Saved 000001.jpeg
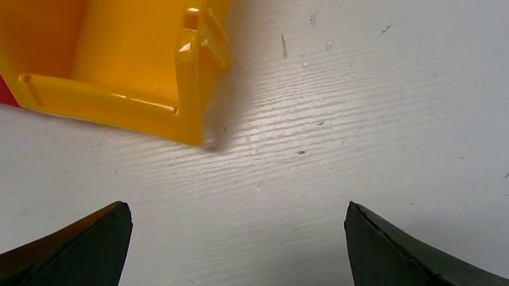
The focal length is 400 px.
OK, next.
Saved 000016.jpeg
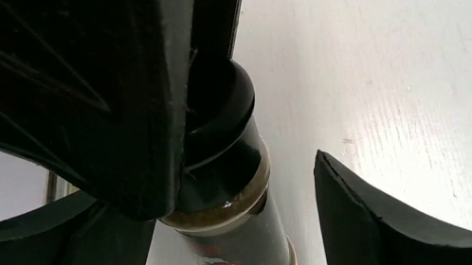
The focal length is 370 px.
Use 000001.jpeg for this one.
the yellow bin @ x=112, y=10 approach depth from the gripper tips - 6.8 inches
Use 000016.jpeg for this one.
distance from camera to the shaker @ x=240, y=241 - 4.6 inches
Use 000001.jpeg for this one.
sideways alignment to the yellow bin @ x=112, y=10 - left 3.6 inches
